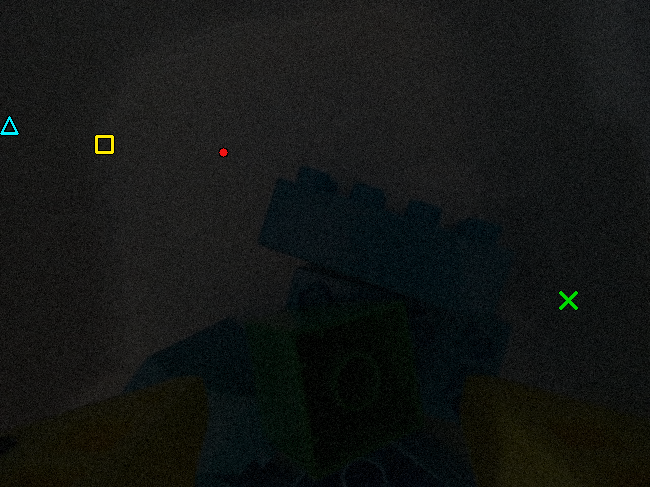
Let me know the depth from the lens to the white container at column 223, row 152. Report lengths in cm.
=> 14.0 cm
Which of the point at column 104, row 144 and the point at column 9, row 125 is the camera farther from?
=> The point at column 104, row 144
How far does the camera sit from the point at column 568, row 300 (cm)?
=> 9.2 cm
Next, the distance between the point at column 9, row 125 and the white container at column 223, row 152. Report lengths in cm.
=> 6.4 cm
